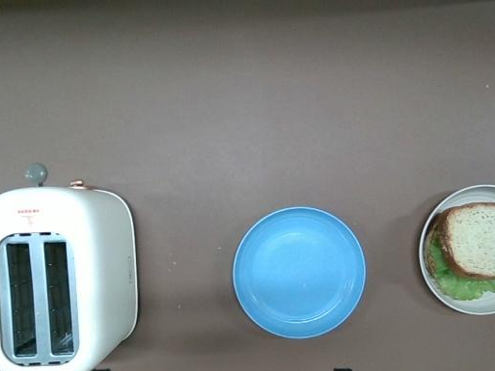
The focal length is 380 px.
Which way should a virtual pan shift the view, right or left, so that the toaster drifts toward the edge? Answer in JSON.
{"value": "right"}
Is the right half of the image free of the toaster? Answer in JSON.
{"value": "yes"}
